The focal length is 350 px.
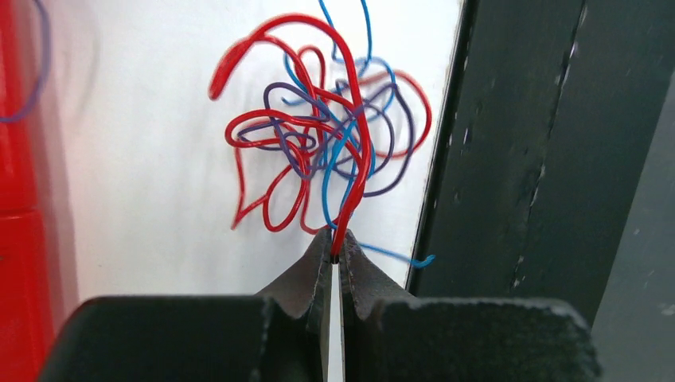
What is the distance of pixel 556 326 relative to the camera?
0.032m

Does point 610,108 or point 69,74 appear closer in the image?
point 69,74

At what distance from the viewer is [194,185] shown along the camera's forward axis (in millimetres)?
200

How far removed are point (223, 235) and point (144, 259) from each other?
5.0 centimetres

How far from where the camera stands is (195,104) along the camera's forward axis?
19.2 cm

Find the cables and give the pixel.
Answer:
[326, 143]

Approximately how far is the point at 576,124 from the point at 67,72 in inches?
11.52

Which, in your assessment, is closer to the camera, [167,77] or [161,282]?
[167,77]

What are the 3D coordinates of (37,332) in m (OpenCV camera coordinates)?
(-0.160, 0.072, 0.179)

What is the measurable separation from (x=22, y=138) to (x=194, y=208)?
0.280ft

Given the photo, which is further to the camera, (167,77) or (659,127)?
(659,127)

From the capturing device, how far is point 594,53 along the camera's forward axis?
199 millimetres

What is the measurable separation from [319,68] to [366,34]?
0.032 m

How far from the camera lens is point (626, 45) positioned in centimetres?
20.0

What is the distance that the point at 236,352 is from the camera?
0.101 feet

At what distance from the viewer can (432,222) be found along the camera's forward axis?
214mm

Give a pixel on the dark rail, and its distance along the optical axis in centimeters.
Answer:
(525,159), 20.9 centimeters

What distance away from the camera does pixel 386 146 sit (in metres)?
0.203

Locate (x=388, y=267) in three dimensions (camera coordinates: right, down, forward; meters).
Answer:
(0.029, 0.046, 0.217)
